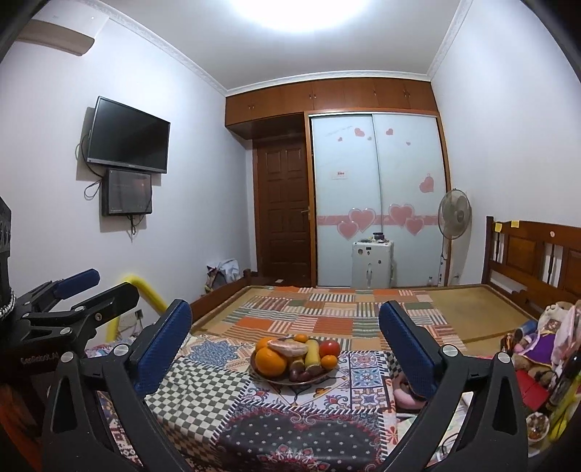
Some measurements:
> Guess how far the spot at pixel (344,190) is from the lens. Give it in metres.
2.240 m.
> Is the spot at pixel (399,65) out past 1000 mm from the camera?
Yes
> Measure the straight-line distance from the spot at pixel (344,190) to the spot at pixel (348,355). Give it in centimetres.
Around 198.9 cm.
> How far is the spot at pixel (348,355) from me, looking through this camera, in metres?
Roughly 0.481 m from the viewpoint.
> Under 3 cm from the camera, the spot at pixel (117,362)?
No
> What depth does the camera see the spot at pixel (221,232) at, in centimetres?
It's 249.6 cm away.
